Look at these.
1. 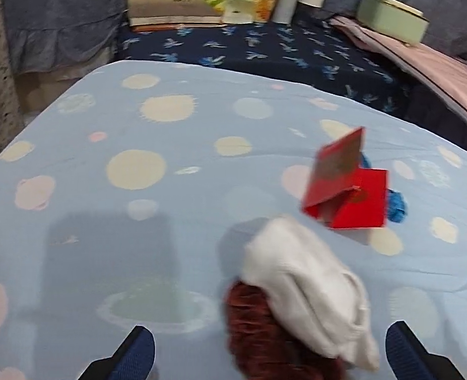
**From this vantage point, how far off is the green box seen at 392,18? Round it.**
72 centimeters

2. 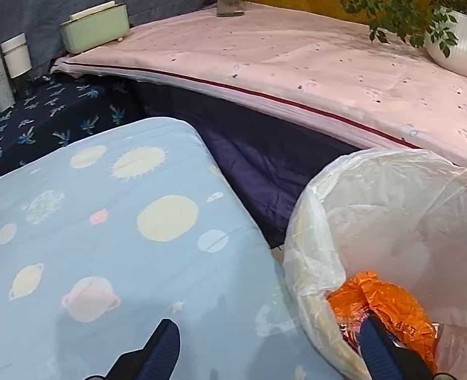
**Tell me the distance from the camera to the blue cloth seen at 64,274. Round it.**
23 centimeters

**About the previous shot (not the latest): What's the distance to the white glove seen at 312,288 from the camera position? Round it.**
14 centimeters

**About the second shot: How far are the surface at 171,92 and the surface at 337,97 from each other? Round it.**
48 centimeters

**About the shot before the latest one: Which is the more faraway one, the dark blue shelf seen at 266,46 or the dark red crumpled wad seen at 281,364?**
the dark blue shelf

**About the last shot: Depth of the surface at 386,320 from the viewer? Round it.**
31 centimeters

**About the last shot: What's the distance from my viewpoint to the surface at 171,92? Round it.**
72 centimeters

